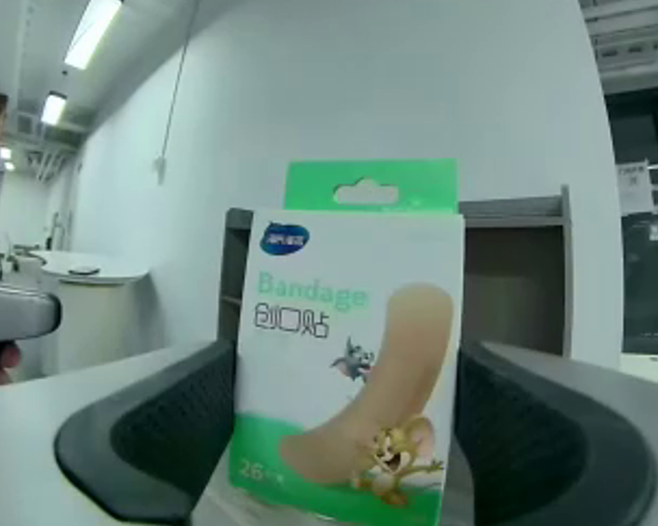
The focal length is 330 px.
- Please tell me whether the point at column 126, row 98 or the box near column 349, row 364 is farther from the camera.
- The point at column 126, row 98.
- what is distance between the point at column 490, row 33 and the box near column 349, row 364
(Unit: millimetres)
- 787 mm.
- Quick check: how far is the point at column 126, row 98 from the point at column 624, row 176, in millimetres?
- 4469 mm.
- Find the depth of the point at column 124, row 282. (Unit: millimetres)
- 1263 mm.
